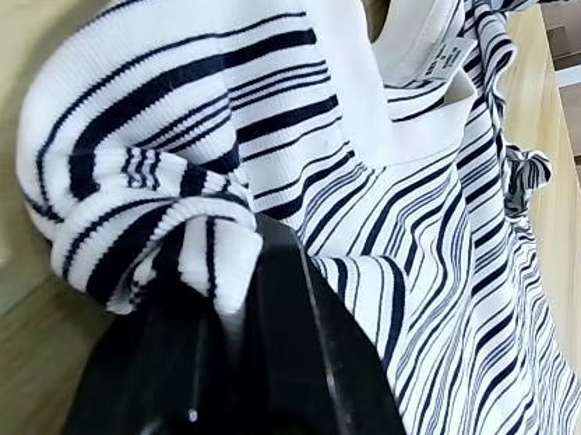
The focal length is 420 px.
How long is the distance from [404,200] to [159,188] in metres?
0.104

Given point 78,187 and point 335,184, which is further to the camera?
point 335,184

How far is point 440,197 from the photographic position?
17.9 centimetres

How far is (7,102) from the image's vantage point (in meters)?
0.063

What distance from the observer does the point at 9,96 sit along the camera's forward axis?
2.50 inches

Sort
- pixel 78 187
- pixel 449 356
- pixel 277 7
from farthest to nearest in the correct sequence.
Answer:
1. pixel 449 356
2. pixel 277 7
3. pixel 78 187

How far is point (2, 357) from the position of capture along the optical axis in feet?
0.198

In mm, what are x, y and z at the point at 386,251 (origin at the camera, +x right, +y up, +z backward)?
(30, -11, -139)

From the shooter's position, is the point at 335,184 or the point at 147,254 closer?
the point at 147,254

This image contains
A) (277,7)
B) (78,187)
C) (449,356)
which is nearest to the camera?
(78,187)

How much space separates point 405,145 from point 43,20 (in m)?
0.122

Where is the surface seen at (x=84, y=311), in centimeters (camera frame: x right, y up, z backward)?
(-3.3, -1.5, -6.5)

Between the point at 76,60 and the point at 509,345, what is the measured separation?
22.5 centimetres

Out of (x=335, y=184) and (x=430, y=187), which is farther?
(x=430, y=187)

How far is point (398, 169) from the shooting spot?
0.500 feet

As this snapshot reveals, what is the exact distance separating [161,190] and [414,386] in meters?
0.112

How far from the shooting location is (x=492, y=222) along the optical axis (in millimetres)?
223

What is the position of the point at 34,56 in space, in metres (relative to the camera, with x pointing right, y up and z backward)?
(-0.044, 0.028, -0.067)

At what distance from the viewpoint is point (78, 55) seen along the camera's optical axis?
6.7cm

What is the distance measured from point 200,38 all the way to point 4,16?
0.034 meters

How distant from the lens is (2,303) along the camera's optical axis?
0.061 meters

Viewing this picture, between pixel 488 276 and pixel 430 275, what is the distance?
0.068 m

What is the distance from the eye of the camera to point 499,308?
21.6 centimetres
